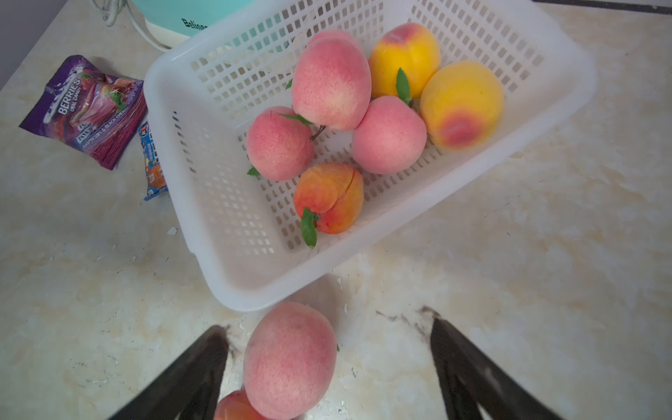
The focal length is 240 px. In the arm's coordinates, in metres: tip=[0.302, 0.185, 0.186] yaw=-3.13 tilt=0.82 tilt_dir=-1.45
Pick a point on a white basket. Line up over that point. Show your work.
White basket: pixel (225, 225)
Where the gripper would land: (348, 311)
Error right in the image ≈ -0.108 m
Error up in the image ≈ 0.071 m
Image right, in the arm's axes = (cos(yaw), sin(yaw)) = (cos(-3.13), sin(-3.13)) = (-1.000, -0.012)
Image up, in the arm's axes = (-sin(yaw), cos(yaw)) = (0.012, -1.000)
Move = error right * image right + error up * image up = -0.108 * (-1.000, -0.012) + 0.071 * (0.012, -1.000) = (0.109, -0.070) m
New position = tip + move = (0.302, 0.185) + (0.109, -0.070) = (0.411, 0.115) m
Length of the move = sqrt(0.109^2 + (-0.070)^2) = 0.130 m
Lined up to begin with (within 0.02 m)? 0.130 >= 0.02, so no
